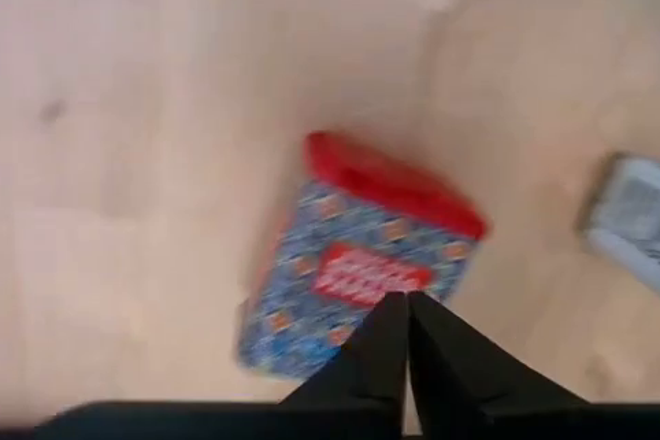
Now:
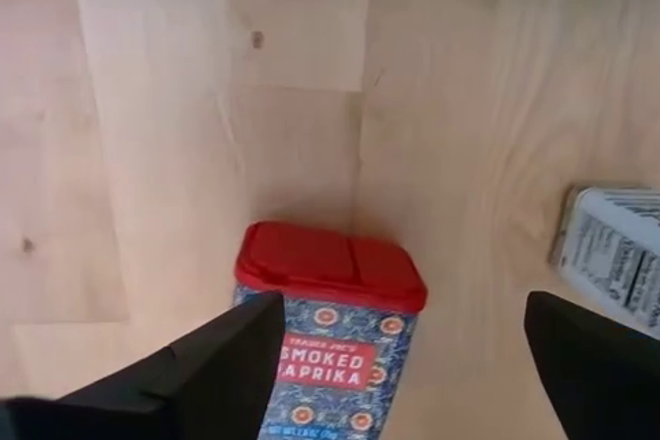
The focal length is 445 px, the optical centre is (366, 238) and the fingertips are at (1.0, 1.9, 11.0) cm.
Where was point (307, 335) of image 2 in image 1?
[368, 249]
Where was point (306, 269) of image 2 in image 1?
[381, 178]
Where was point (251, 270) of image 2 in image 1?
[335, 166]
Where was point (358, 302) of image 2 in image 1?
[433, 219]
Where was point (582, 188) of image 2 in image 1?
[626, 157]
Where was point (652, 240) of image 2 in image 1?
out of view
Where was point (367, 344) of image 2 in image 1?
[425, 268]
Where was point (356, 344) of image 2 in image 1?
[414, 266]
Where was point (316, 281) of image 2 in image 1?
[393, 192]
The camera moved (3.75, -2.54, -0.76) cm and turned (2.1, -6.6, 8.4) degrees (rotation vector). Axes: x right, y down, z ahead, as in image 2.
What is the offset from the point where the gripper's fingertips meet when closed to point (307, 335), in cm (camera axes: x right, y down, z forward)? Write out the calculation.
Same point in image 1: (368, 249)
Lens distortion: small
With the camera's turn undone = (368, 249) rotated by (-2.1, 6.6, -8.4) degrees = (422, 261)
Disparity in x = 422 - 307 = 115 px
Pixels from centre = 422 - 366 = 56 px
Depth = (focal length * move right - pixels from centre * move ahead) / disparity = (445 * 3.75 - 56 * (-0.76)) / 115 = (1668.75 - (-42.56)) / 115 = 1711.31 / 115 = 14.9 cm
Right of the camera = (x - centre x) * depth / focal length = (307 - 366) * 14.9 / 445 = -2.0 cm
Down from the camera = (y - centre y) * depth / focal length = (335 - 238) * 14.9 / 445 = 3.2 cm
From the fingertips = (right, down, depth) - fingertips = (-2.0, 3.2, 14.9) - (1.0, 1.9, 11.0) = (-3.0, 1.3, 3.9) cm
Would closing now pinch that exact spot? no
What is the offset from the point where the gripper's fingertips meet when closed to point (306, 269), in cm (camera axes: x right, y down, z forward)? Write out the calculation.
Same point in image 1: (381, 178)
Lens distortion: small
With the camera's turn undone = (381, 178) rotated by (-2.1, 6.6, -8.4) degrees = (425, 189)
Disparity in x = 425 - 306 = 119 px
Pixels from centre = 425 - 366 = 59 px
Depth = (focal length * move right - pixels from centre * move ahead) / disparity = (445 * 3.75 - 59 * (-0.76)) / 119 = (1668.75 - (-44.84)) / 119 = 1713.59 / 119 = 14.4 cm
Right of the camera = (x - centre x) * depth / focal length = (306 - 366) * 14.4 / 445 = -1.9 cm
Down from the camera = (y - centre y) * depth / focal length = (269 - 238) * 14.4 / 445 = 1.0 cm
From the fingertips = (right, down, depth) - fingertips = (-1.9, 1.0, 14.4) - (1.0, 1.9, 11.0) = (-2.9, -0.9, 3.4) cm
Would closing now pinch that exact spot? no
